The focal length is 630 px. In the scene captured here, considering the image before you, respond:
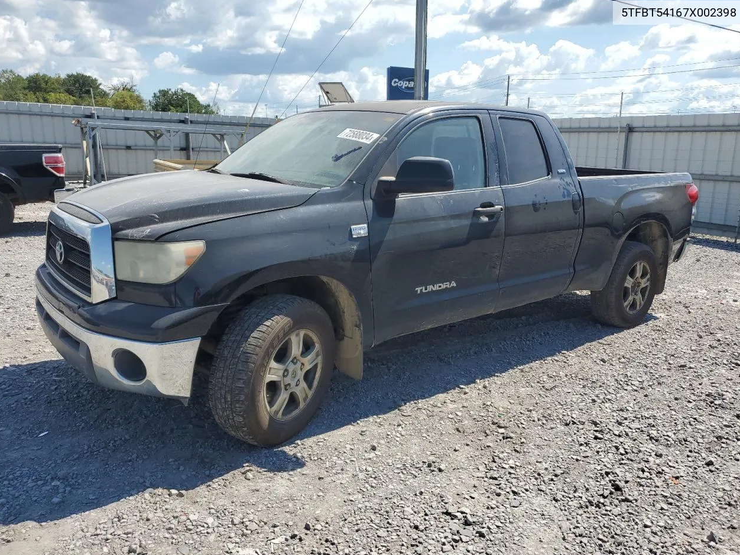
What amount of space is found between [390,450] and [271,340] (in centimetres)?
94

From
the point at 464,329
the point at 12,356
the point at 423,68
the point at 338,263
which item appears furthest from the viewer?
the point at 423,68

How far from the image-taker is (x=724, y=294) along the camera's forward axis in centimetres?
747

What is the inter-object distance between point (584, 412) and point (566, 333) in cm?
173

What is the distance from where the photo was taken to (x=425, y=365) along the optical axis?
15.7 feet

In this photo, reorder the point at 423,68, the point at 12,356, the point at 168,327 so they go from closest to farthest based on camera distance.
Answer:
the point at 168,327
the point at 12,356
the point at 423,68

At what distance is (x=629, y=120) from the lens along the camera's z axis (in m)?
14.0

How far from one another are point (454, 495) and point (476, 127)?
2583 millimetres

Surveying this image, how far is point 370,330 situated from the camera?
3806 mm

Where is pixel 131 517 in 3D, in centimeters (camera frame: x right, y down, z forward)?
(-108, 109, 285)

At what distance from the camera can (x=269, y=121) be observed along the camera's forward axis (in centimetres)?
2188

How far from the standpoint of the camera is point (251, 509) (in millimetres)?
2945

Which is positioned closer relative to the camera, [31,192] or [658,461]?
[658,461]

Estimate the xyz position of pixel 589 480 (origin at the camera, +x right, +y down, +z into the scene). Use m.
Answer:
(1.14, 1.05, 3.27)

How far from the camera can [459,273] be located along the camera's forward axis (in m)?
4.22

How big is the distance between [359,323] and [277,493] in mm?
1091

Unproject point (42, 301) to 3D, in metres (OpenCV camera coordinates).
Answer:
(-1.94, 0.14, 3.75)

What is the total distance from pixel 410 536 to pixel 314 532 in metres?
0.42

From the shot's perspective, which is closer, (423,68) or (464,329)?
(464,329)

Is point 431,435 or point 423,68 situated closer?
point 431,435

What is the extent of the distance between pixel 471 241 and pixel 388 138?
0.90 m

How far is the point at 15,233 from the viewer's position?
10.3 m

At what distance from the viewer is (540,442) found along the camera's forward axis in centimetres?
366
